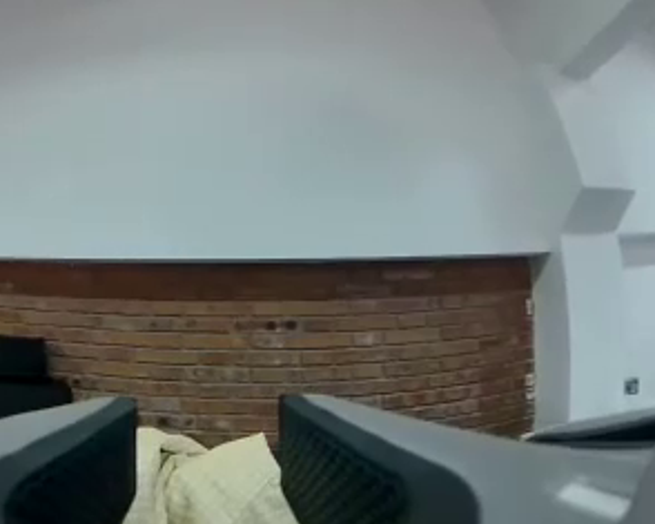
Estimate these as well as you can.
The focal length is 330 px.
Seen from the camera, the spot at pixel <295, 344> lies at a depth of 123 cm.
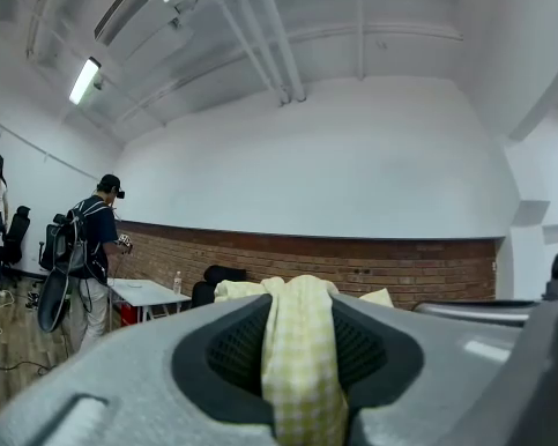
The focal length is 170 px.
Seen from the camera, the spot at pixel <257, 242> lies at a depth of 150 cm.
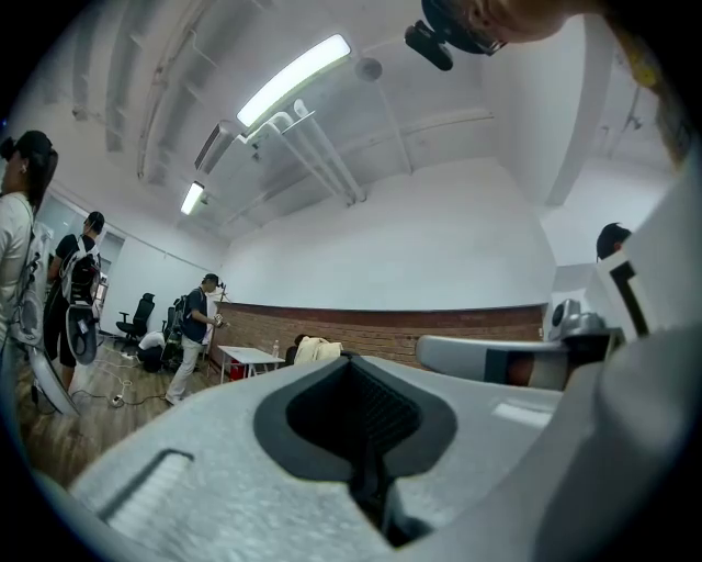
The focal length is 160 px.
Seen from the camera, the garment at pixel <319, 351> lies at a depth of 56 cm.
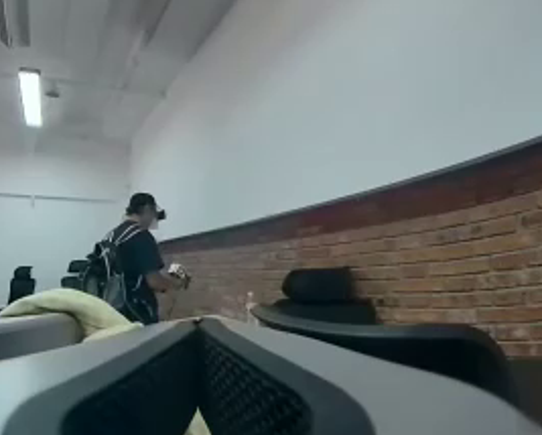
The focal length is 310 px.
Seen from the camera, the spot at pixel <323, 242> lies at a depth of 165 cm.
